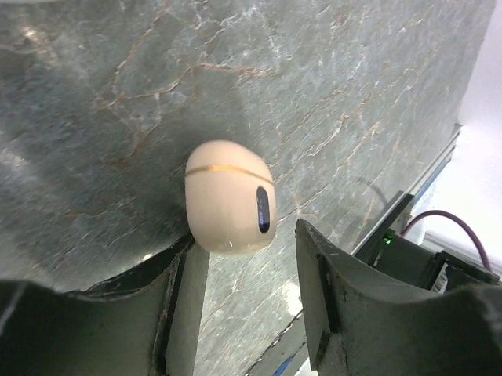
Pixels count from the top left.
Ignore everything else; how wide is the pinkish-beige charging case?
Around 3.6 centimeters.
